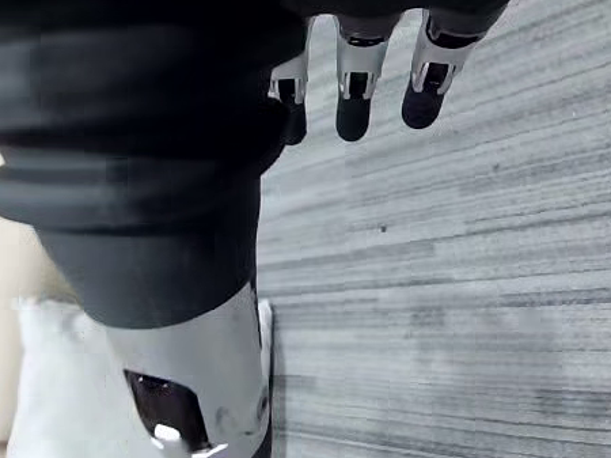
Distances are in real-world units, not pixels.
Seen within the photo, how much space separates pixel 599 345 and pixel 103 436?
62.3 centimetres

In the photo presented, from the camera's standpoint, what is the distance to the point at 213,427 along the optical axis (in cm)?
8.6

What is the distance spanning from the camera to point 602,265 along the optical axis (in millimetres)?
483

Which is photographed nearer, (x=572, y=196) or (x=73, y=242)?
(x=73, y=242)

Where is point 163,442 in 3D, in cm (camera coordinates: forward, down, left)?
(8.6, 4.4, 3.0)

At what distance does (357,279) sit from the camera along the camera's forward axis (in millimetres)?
644

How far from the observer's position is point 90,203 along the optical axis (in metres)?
0.059

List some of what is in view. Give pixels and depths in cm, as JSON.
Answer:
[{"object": "white cushion", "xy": [71, 419], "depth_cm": 54.4}]

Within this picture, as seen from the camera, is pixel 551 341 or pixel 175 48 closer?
pixel 175 48

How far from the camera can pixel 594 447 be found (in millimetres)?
457

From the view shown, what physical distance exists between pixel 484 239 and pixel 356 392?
0.925ft

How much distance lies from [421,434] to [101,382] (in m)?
0.446

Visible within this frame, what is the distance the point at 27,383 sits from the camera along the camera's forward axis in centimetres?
55.6

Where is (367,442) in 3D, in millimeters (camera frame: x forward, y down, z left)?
(587, 298, -85)

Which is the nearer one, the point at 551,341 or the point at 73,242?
the point at 73,242

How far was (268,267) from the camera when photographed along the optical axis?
29.41 inches

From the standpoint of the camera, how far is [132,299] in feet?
0.223

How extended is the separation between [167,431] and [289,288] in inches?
24.87
